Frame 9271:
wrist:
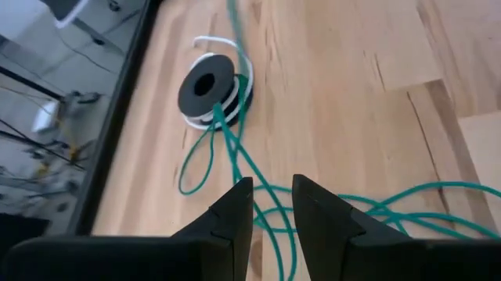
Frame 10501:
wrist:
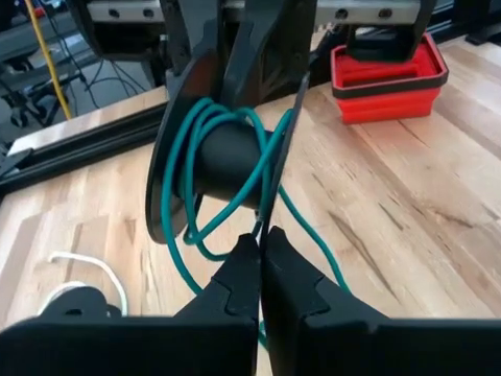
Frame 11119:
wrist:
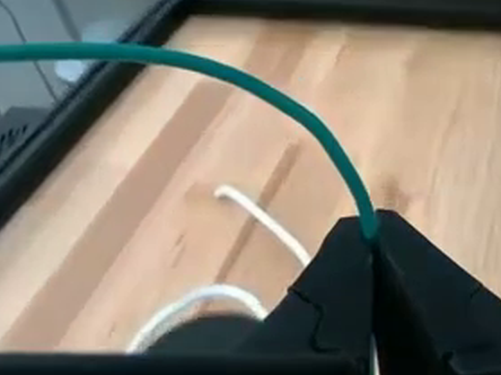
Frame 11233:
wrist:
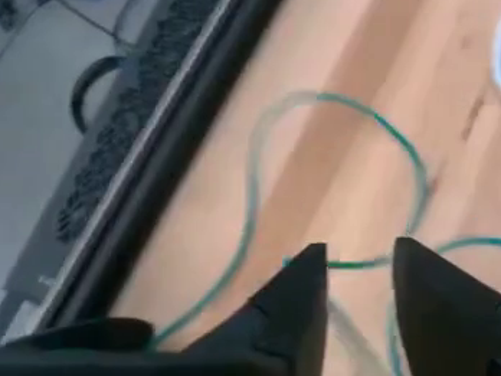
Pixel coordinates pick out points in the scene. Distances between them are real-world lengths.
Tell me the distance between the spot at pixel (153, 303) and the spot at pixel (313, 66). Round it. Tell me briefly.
14 cm or so.
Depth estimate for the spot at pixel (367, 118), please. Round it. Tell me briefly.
It's roughly 22 cm from the lens.
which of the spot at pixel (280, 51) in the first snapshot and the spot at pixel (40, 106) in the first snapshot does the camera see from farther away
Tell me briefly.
Probably the spot at pixel (40, 106) in the first snapshot.
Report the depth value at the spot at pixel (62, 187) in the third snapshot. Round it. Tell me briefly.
It's 36 cm away.
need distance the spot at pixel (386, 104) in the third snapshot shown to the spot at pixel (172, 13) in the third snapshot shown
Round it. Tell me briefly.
Somewhere around 20 cm.
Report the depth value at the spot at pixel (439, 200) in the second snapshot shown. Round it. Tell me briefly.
About 31 cm from the camera.
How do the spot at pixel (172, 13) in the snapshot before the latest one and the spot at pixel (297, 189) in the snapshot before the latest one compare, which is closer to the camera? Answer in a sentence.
The nearer one is the spot at pixel (297, 189) in the snapshot before the latest one.
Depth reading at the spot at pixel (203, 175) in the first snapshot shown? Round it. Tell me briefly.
It's 24 cm away.
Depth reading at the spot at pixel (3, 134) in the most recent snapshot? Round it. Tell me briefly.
It's 166 cm away.
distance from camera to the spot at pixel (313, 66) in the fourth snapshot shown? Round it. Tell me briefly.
25 cm from the camera.
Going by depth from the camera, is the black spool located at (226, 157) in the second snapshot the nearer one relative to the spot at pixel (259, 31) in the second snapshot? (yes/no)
yes
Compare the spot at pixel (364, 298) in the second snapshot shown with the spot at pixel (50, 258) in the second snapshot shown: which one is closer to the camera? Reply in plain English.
Closer: the spot at pixel (364, 298) in the second snapshot shown
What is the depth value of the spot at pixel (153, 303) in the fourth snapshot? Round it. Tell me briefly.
The depth is 24 cm.
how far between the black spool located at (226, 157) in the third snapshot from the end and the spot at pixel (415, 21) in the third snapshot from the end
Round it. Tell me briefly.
About 13 cm apart.
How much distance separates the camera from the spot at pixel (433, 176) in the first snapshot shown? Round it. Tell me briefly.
Its depth is about 15 cm.
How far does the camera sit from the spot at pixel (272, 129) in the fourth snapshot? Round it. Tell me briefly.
Maybe 24 cm.
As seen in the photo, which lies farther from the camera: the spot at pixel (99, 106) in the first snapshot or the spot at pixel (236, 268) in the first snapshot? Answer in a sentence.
The spot at pixel (99, 106) in the first snapshot is deeper.
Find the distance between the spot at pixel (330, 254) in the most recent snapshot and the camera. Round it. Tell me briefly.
Its depth is about 20 cm.
